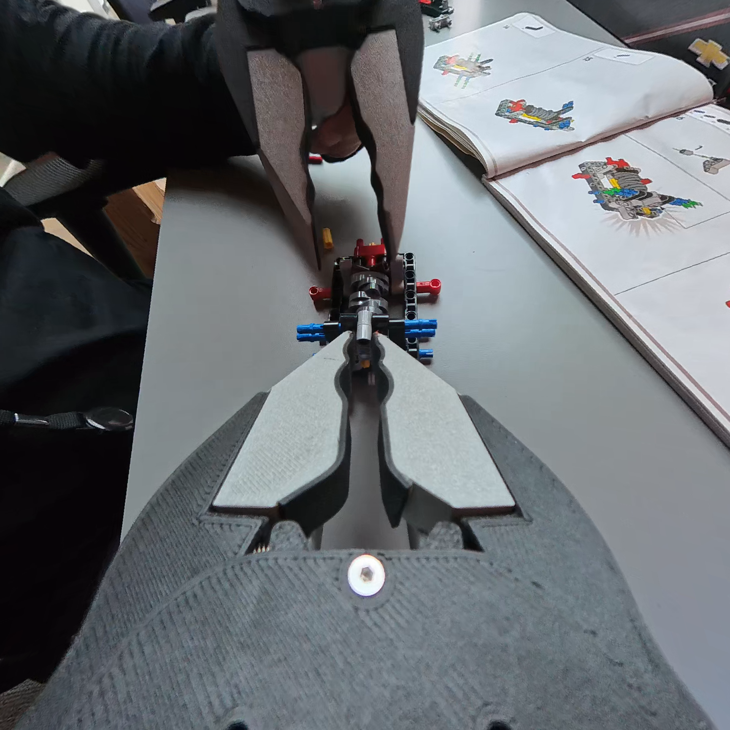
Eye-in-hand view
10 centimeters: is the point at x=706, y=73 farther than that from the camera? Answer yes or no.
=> Yes.
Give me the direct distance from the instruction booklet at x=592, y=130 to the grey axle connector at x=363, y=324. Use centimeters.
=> About 26.2 centimeters.
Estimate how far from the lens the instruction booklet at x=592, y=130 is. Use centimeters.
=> About 24.0 centimeters.
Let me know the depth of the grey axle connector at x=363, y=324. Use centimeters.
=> About 14.5 centimeters.
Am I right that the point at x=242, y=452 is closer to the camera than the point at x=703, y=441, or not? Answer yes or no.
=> Yes.
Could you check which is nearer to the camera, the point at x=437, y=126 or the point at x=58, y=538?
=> The point at x=58, y=538.
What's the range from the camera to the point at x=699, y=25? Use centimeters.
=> About 24.7 centimeters.
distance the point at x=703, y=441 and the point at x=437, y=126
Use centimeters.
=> About 30.5 centimeters.
